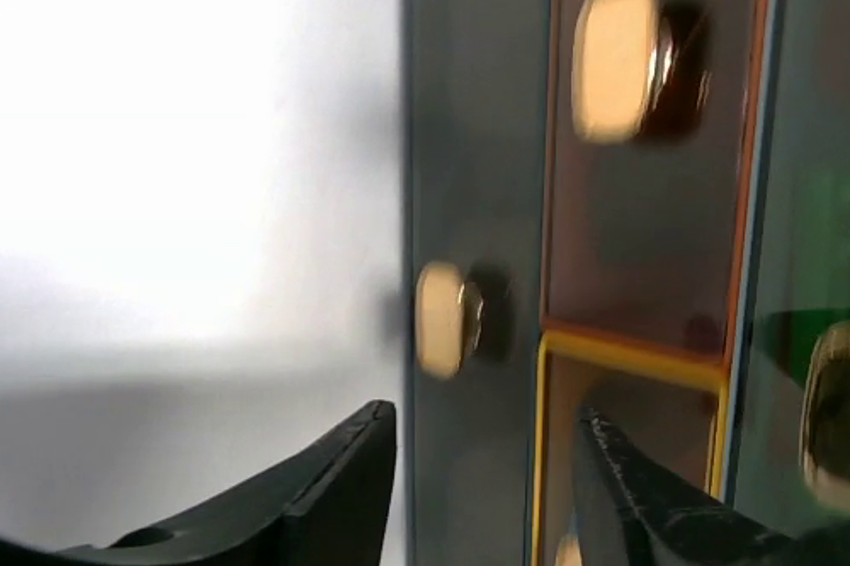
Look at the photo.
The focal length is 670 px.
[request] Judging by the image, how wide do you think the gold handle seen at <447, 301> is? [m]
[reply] Just about 0.025 m.
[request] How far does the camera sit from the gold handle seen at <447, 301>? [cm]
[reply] I'd say 24.4 cm.
